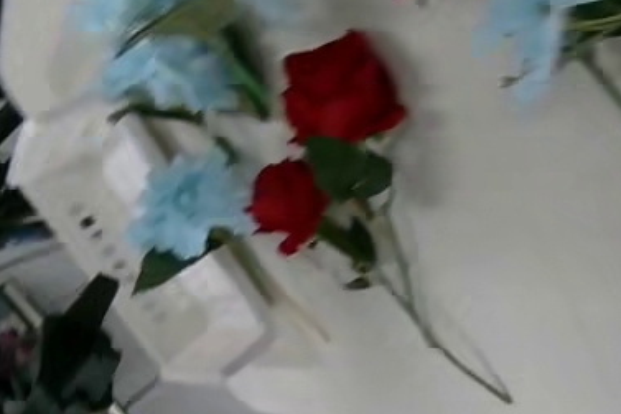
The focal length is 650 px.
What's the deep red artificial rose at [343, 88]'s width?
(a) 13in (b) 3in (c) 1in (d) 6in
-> (b)
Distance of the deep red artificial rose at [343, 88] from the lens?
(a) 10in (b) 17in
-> (b)
